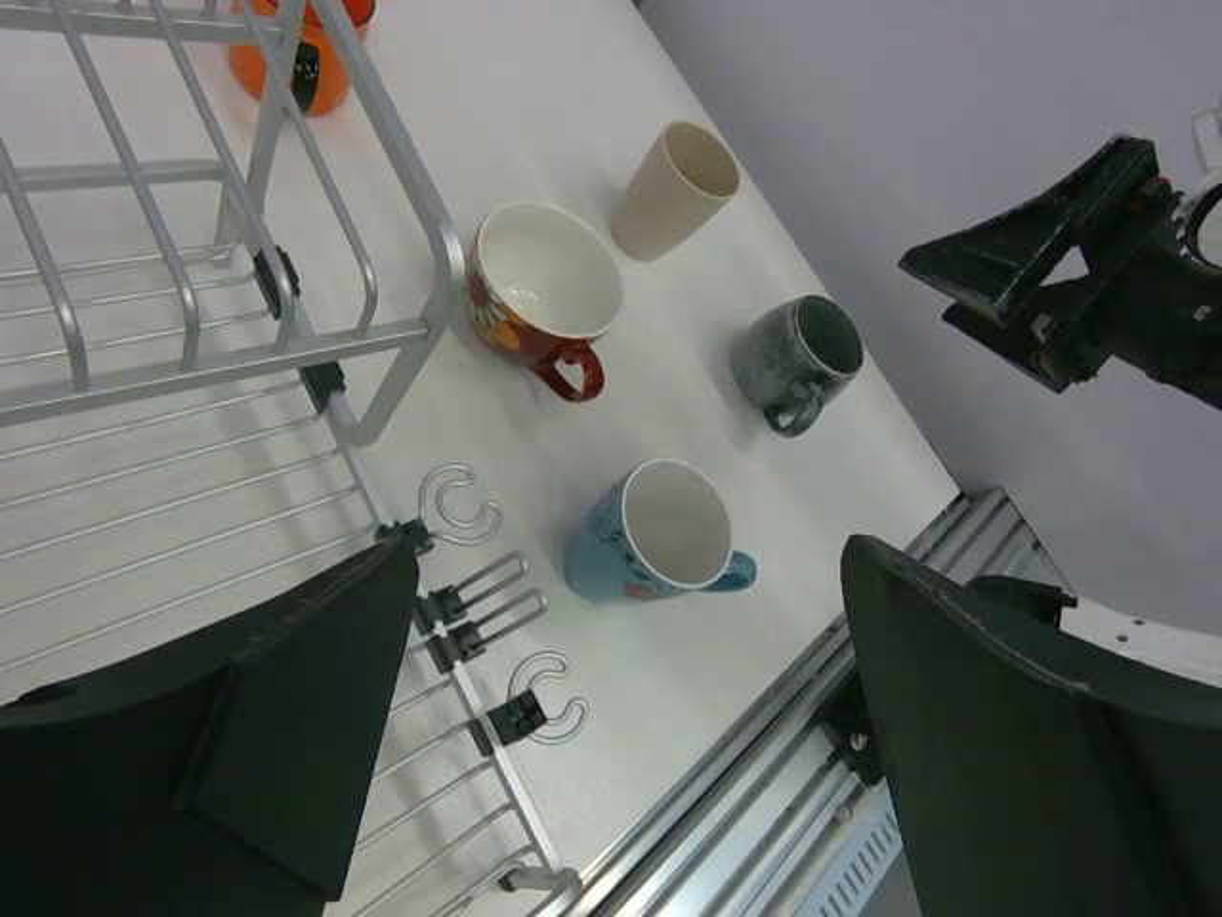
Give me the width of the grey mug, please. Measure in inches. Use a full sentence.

Side to side, the width of the grey mug is about 4.4 inches.

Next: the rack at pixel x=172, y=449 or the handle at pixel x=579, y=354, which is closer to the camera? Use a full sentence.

From the camera's viewpoint, the closer of the rack at pixel x=172, y=449 and the handle at pixel x=579, y=354 is the rack.

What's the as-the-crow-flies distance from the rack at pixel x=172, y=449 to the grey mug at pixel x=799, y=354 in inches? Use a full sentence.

The distance separating the rack at pixel x=172, y=449 and the grey mug at pixel x=799, y=354 is roughly 17.7 inches.

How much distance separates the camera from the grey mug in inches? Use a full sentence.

The photo places the grey mug at a depth of 24.0 inches.

